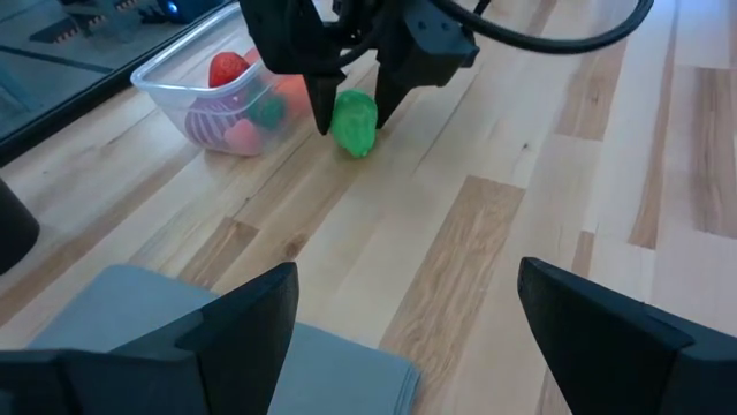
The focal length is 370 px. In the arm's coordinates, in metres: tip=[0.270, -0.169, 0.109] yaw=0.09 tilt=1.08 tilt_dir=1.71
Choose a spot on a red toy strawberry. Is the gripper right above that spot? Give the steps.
Red toy strawberry: at (228, 65)
Spot straight below the gripper: (412, 395)
Error right in the image ≈ -0.164 m
Error up in the image ≈ 0.298 m
Image right, in the arm's axes = (cos(yaw), sin(yaw)) = (cos(0.09), sin(0.09)) = (0.996, 0.090)
Image up, in the arm's axes = (-sin(yaw), cos(yaw)) = (-0.090, 0.996)
Move = error right * image right + error up * image up = -0.164 * (0.996, 0.090) + 0.298 * (-0.090, 0.996) = (-0.190, 0.282) m
New position = tip + move = (0.270, -0.169) + (-0.190, 0.282) = (0.080, 0.113) m
Length of the move = sqrt((-0.190)^2 + 0.282^2) = 0.340 m
Lined up (within 0.02 m)? 0.340 >= 0.02, so no
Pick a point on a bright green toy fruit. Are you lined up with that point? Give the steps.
Bright green toy fruit: at (354, 113)
Spot straight below the gripper: (412, 395)
Error right in the image ≈ -0.036 m
Error up in the image ≈ 0.218 m
Image right, in the arm's axes = (cos(yaw), sin(yaw)) = (cos(0.09), sin(0.09)) = (0.996, 0.090)
Image up, in the arm's axes = (-sin(yaw), cos(yaw)) = (-0.090, 0.996)
Move = error right * image right + error up * image up = -0.036 * (0.996, 0.090) + 0.218 * (-0.090, 0.996) = (-0.055, 0.214) m
New position = tip + move = (0.270, -0.169) + (-0.055, 0.214) = (0.215, 0.045) m
Length of the move = sqrt((-0.055)^2 + 0.214^2) = 0.221 m
Lined up (within 0.02 m)? 0.221 >= 0.02, so no
